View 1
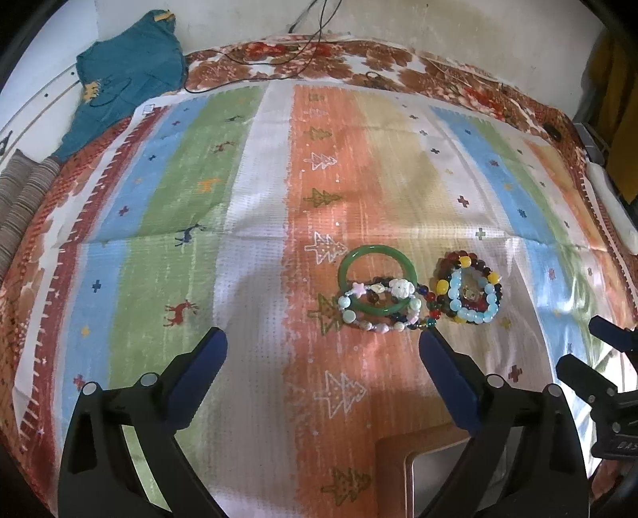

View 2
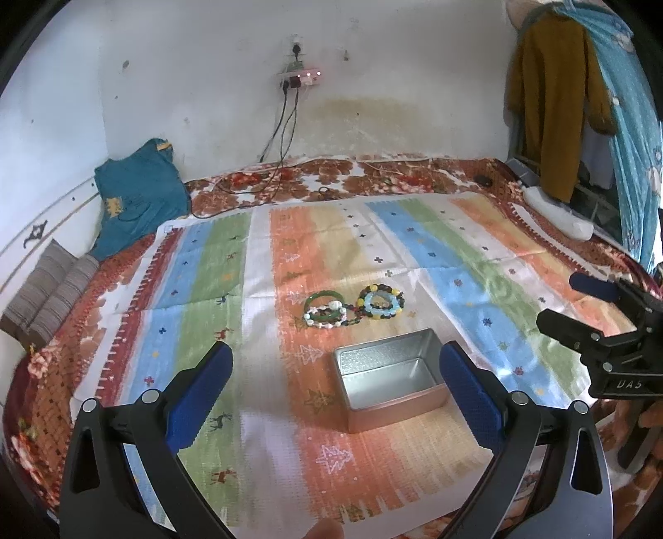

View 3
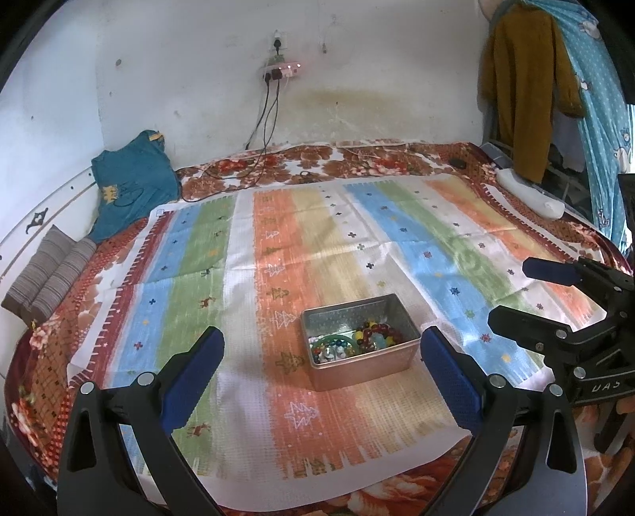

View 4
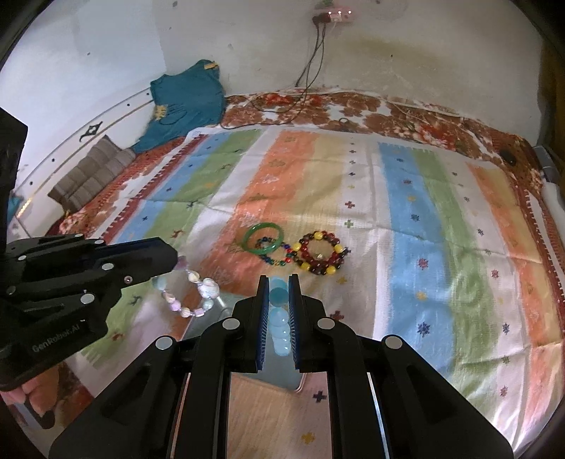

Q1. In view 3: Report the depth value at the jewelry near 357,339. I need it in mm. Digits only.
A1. 340

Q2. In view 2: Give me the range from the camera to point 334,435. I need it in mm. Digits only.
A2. 268

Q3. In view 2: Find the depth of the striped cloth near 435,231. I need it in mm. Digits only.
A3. 683

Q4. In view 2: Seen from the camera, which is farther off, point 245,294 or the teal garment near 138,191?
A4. teal garment near 138,191

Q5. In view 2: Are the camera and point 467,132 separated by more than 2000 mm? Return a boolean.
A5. false

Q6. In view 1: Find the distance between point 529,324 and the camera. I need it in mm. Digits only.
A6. 206

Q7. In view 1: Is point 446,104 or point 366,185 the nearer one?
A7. point 366,185

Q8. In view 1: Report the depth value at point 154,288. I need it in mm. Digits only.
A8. 200

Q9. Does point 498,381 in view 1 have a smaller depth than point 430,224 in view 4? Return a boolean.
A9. true

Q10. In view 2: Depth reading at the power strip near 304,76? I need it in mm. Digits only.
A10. 785

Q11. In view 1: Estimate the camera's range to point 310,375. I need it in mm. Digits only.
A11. 178

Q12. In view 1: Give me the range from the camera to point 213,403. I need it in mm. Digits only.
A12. 157

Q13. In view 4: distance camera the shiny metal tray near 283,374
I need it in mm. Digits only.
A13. 230

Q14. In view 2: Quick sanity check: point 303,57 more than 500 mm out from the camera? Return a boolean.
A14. true

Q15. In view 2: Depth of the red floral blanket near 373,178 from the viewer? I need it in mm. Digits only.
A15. 978

